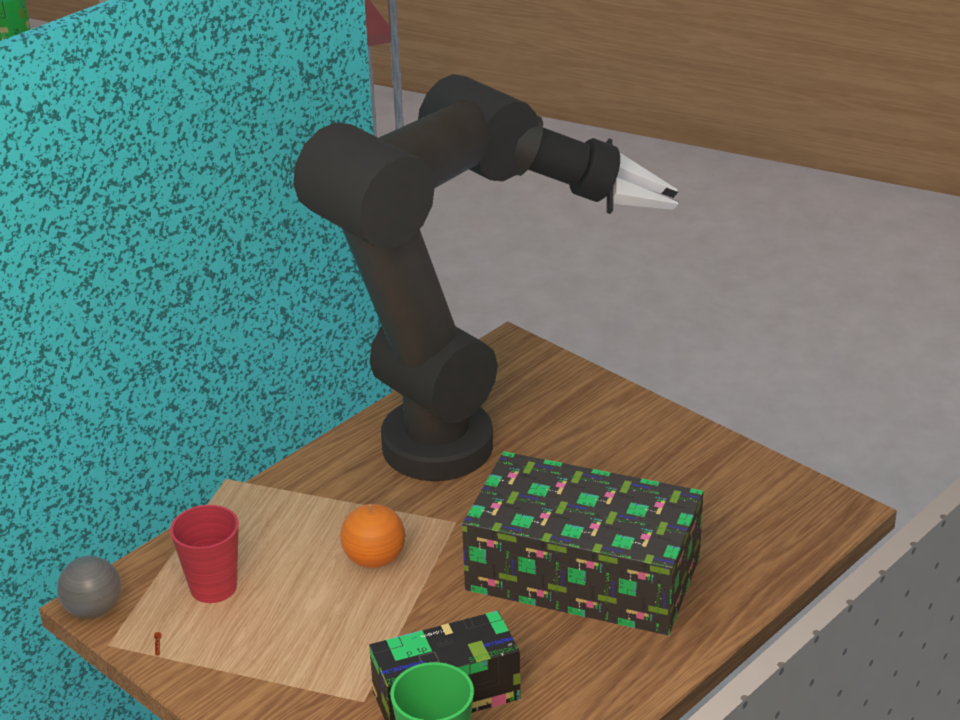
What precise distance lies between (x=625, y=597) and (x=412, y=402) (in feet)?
1.21

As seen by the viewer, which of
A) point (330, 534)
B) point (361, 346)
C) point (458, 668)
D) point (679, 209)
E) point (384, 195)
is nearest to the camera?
point (458, 668)

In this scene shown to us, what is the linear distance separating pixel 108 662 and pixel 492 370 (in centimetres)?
54.1

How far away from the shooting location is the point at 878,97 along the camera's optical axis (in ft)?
12.67

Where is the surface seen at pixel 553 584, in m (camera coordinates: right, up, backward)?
(0.077, -0.236, -1.827)

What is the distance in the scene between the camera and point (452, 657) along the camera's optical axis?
1697mm

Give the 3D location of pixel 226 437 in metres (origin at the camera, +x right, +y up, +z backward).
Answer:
(-0.345, -0.106, -2.371)

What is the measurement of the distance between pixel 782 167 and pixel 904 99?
0.33 m

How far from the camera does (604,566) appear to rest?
5.867ft

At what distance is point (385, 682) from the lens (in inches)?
65.86

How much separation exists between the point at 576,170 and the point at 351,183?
1.507 ft

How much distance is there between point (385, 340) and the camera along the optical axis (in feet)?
6.57

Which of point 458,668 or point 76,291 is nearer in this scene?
point 458,668

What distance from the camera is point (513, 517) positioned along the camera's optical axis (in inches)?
72.03

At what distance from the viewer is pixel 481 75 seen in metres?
4.30

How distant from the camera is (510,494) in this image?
1861mm

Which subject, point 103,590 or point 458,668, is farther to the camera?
point 103,590
